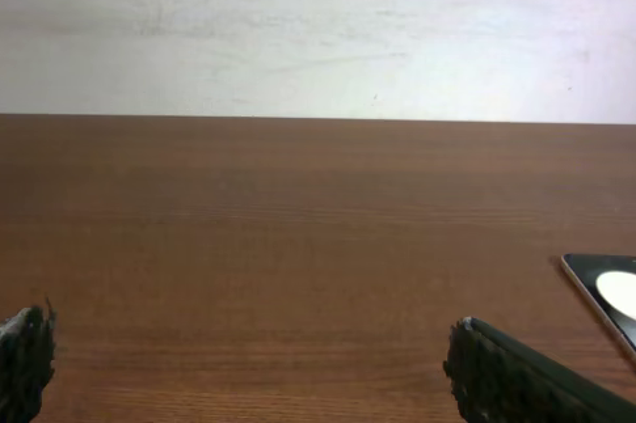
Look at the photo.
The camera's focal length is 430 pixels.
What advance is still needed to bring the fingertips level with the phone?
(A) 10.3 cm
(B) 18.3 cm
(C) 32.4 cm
B
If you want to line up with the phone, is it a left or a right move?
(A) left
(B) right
B
